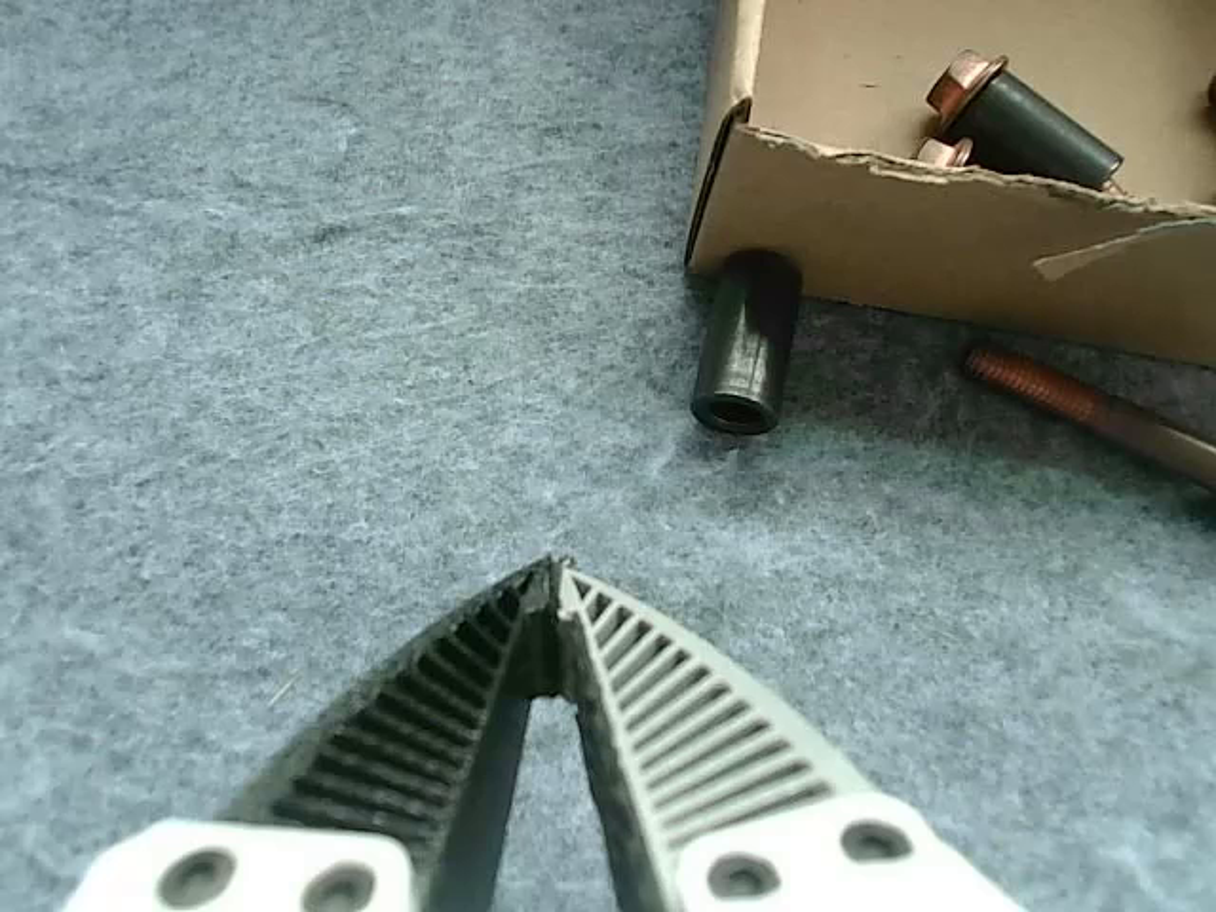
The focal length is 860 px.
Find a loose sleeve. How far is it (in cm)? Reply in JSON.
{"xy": [745, 344], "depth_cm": 16.9}
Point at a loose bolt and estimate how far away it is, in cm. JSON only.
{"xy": [1083, 403], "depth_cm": 17.7}
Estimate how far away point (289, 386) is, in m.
0.176
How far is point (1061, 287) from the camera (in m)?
0.173
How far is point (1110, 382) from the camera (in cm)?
18.8
